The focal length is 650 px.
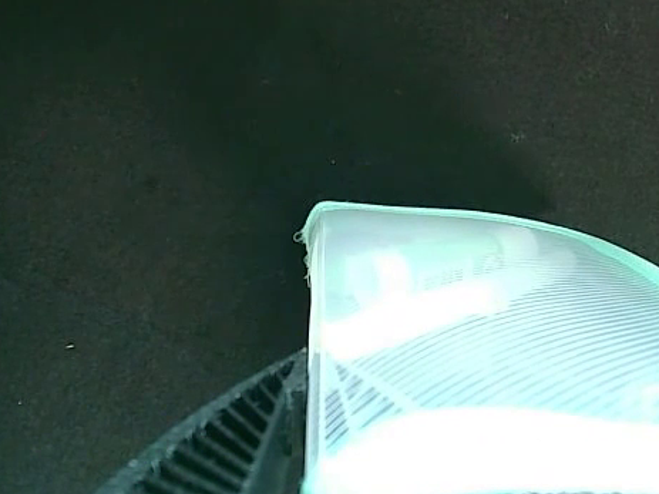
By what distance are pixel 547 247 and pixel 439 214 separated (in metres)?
0.035

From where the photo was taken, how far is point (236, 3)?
19.3 centimetres

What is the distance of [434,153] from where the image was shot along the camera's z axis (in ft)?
0.671

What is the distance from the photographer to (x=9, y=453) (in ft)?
0.718

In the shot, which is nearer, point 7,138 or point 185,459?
point 185,459

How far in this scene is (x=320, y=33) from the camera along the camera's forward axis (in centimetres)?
19.6

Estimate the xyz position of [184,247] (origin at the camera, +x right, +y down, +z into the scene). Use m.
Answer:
(-0.046, 0.000, 0.207)

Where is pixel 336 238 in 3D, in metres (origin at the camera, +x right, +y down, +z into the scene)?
(0.002, -0.003, 0.191)

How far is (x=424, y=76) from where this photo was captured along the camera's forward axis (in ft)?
0.656

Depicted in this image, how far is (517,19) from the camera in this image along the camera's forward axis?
0.198m

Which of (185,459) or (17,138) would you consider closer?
(185,459)

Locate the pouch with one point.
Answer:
(528, 350)

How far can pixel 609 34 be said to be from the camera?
200mm

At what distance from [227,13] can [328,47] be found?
31 millimetres

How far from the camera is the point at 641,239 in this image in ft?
0.702

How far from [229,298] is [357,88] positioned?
7.8cm
